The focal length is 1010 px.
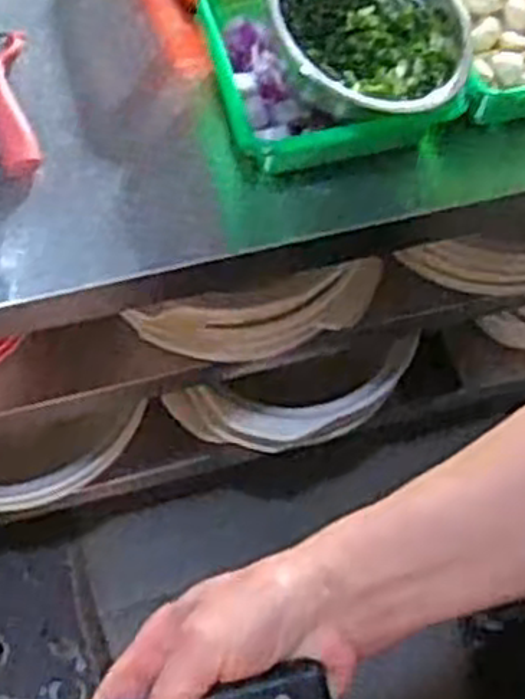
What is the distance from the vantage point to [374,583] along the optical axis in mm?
455

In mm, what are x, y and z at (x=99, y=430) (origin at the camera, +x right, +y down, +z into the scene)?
(-179, 87, 1125)

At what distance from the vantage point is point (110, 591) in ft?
4.376

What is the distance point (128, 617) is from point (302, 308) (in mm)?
569

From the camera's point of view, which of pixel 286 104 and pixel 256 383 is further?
pixel 256 383

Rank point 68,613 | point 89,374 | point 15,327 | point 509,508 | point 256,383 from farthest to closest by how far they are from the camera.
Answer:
point 68,613 → point 256,383 → point 89,374 → point 15,327 → point 509,508

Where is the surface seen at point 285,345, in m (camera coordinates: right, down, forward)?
(0.021, -0.005, 0.967)

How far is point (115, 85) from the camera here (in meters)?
0.768

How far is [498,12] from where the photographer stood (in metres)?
0.764

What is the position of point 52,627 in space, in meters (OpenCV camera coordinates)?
(-0.264, 0.345, 1.314)

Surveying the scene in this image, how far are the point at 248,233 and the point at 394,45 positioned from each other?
0.574 ft

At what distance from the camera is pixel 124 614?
4.290 ft

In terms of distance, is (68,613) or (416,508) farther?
(68,613)

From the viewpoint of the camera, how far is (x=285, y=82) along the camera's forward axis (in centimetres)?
73.7

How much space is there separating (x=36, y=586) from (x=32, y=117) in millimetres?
772

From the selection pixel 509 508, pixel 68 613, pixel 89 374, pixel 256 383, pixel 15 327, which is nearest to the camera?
pixel 509 508

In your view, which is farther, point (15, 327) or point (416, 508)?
point (15, 327)

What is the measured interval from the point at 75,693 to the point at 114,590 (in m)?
0.127

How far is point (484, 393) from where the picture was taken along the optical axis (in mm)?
1354

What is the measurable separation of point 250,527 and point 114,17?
788mm

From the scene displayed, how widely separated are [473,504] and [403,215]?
332 millimetres

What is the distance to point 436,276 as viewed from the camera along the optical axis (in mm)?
1020

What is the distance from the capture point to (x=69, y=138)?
0.741 m
